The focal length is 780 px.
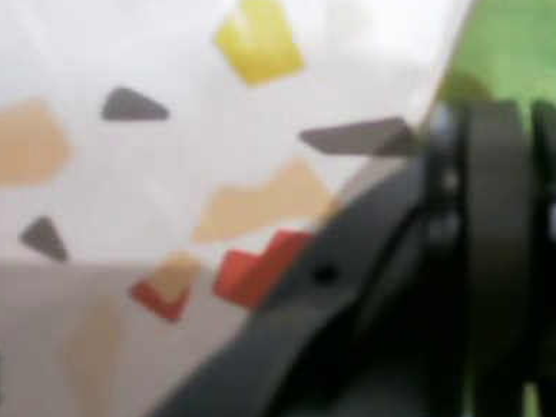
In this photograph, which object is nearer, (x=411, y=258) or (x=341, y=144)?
(x=411, y=258)

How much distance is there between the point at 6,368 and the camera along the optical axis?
12.0cm

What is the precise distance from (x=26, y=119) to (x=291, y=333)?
0.054 metres

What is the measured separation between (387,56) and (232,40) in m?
0.022

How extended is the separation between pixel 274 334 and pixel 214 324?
0.038 m

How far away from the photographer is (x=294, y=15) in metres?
0.113

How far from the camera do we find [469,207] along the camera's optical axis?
0.307 ft

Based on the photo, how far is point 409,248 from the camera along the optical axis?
0.306 ft

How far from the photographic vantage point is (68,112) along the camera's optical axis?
11.5 centimetres

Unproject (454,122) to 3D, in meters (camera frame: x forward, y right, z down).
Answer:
(0.110, 0.025, -0.012)

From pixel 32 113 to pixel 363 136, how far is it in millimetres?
44

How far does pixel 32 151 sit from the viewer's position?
0.381 feet

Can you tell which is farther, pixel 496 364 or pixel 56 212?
pixel 56 212

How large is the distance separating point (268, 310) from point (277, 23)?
0.046m

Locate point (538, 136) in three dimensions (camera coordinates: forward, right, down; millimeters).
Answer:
(103, 36, -10)

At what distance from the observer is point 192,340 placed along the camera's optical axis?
4.70 inches

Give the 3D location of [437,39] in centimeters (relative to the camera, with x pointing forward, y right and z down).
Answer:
(11.4, 2.4, -2.5)

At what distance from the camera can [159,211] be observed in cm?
11.7

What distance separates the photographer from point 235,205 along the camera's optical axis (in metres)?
0.117
